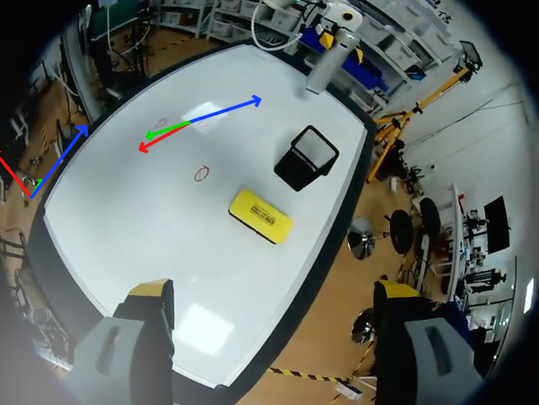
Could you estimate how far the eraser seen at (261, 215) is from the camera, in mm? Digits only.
300
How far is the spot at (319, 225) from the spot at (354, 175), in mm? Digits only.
198
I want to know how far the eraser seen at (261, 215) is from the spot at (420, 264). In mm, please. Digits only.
2592
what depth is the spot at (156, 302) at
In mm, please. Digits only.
61
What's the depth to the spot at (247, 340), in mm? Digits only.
256
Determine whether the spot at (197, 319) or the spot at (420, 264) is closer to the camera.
spot at (197, 319)
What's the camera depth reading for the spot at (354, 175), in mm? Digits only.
452
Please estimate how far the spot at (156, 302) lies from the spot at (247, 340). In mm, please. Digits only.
278
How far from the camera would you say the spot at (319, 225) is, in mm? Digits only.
368
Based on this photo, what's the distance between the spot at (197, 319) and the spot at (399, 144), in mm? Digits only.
2164
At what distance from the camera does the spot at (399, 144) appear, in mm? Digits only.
1513
